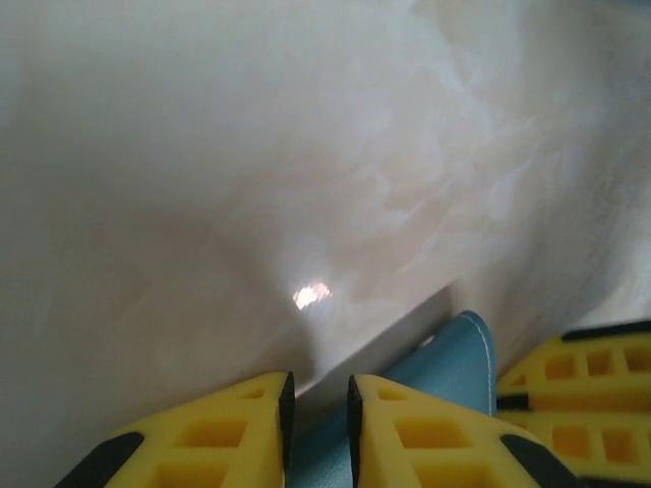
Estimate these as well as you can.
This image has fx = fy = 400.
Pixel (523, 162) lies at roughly 12.2 centimetres from the camera.
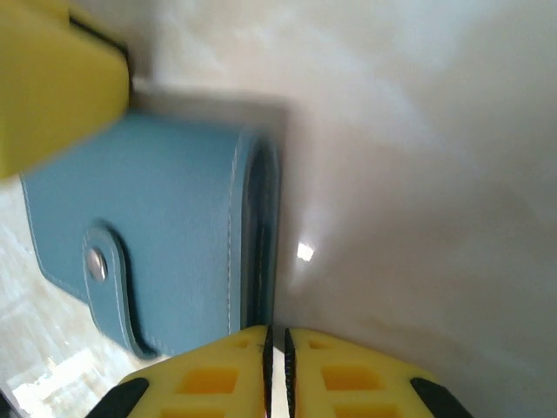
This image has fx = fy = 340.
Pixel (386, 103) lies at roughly 6.5 centimetres from the camera.
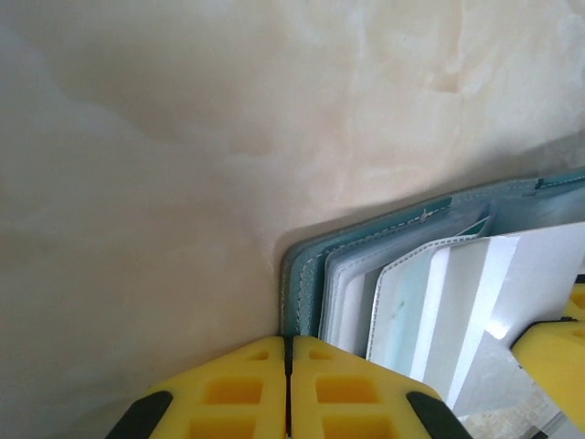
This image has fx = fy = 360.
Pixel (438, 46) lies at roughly 8.2 centimetres from the camera.
